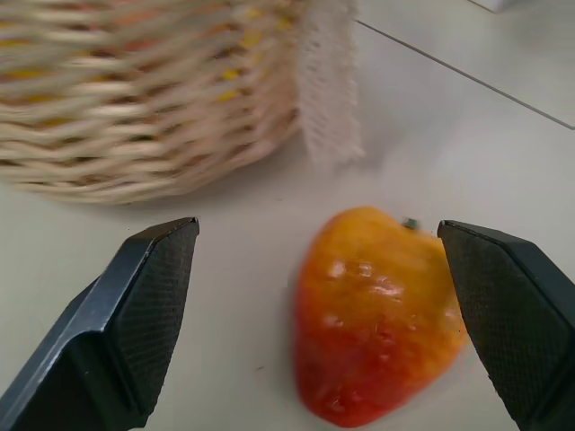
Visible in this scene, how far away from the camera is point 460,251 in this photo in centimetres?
9.1

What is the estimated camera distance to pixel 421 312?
0.340 ft

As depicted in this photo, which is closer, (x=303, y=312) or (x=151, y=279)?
(x=151, y=279)

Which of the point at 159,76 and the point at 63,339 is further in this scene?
the point at 159,76

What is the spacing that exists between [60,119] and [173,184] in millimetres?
46

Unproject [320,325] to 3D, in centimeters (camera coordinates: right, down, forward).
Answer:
(1.2, 3.5, 11.1)

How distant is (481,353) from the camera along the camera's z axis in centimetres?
8.0

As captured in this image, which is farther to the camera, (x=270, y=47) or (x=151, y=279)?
(x=270, y=47)

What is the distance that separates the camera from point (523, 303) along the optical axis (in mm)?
66

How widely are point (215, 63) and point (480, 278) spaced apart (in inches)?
3.85

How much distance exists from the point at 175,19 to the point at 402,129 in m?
0.131

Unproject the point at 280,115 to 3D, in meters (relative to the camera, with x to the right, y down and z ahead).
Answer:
(-0.001, -0.042, 0.148)

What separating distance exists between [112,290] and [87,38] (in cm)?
6.9

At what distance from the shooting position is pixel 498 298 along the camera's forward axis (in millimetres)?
74

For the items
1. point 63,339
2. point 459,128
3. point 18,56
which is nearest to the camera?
point 63,339

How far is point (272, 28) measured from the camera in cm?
11.7

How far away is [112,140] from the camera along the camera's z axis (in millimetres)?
119

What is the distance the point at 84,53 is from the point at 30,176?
0.061m

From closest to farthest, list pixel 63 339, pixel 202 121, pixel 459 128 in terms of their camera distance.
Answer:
1. pixel 63 339
2. pixel 202 121
3. pixel 459 128

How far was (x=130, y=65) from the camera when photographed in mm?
101

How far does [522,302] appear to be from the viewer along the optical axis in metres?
0.066

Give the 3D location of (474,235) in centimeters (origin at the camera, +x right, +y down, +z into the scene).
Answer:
(4.6, 0.5, 8.4)

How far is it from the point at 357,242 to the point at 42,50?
10.4 centimetres
